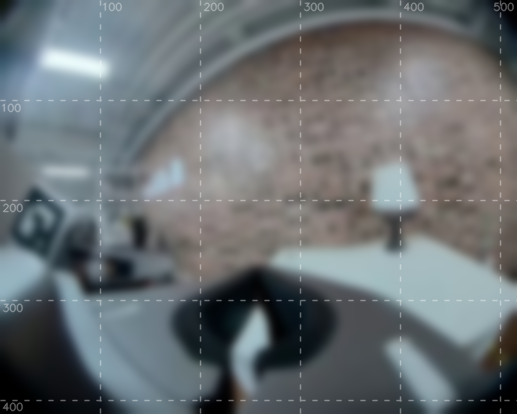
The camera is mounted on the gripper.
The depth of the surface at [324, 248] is 65 cm.
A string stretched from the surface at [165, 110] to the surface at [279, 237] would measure 213 cm.
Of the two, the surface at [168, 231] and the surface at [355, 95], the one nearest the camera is the surface at [355, 95].
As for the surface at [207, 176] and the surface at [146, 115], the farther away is the surface at [146, 115].
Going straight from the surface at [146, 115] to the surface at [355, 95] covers 257 cm.
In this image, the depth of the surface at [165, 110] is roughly 136 cm.
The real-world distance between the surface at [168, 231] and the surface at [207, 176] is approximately 87 cm.
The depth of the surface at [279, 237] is 77 cm.
